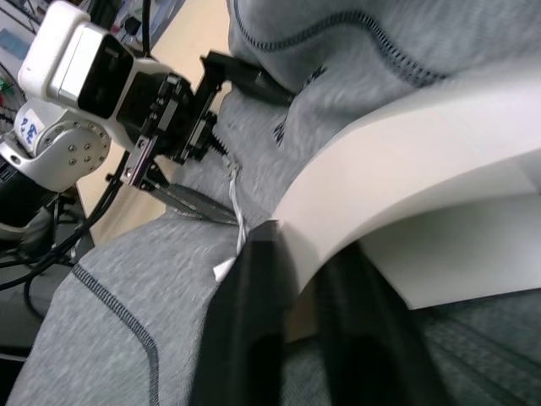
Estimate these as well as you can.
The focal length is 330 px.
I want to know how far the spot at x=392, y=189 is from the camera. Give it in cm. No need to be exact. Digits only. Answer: 6
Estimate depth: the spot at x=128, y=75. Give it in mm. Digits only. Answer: 177
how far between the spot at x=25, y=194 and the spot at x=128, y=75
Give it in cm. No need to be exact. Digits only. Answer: 15
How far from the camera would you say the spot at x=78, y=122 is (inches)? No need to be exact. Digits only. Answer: 10
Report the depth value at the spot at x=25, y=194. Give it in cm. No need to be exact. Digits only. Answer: 25
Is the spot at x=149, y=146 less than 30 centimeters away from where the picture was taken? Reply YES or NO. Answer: YES.
